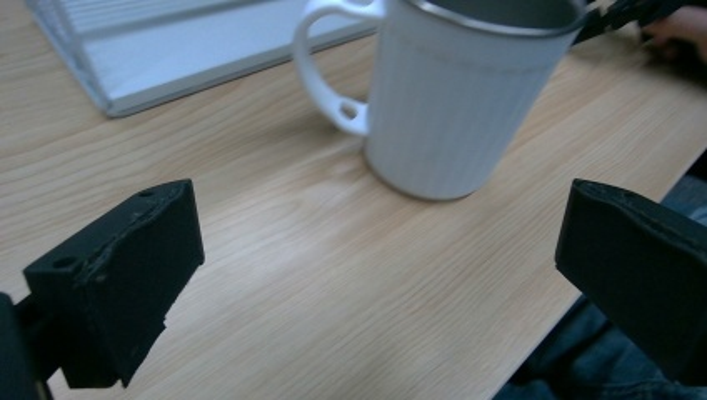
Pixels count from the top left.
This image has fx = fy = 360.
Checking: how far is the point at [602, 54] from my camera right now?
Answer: Around 14.8 inches.
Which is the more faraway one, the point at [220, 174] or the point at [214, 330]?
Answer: The point at [220, 174].
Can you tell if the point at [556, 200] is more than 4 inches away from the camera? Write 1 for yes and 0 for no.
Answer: 1
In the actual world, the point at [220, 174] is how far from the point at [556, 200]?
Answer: Around 8.3 inches.
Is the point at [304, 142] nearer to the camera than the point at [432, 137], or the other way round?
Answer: The point at [432, 137].
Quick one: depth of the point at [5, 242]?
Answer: Around 6.9 inches.
